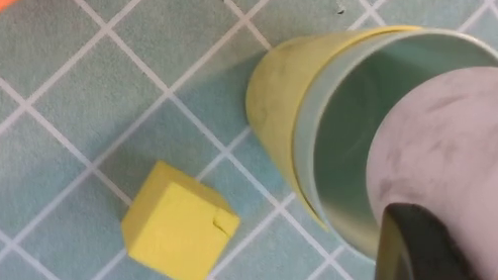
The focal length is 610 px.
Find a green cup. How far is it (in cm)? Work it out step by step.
Pixel: (368, 77)
Opposite edges: (315, 211), (441, 30)
Span in pixels = √((441 − 315)² + (211 − 30)²) = 221 px
Real span ≈ 6.5 cm
Distance from the camera = focal length × real span / span in pixels = 610 × 6.5 / 221 = 17.9 cm
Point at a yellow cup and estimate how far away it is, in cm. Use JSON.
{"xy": [283, 77], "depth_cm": 22.7}
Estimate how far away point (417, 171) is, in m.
0.123
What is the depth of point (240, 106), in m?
0.283
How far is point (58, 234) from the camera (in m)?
0.274
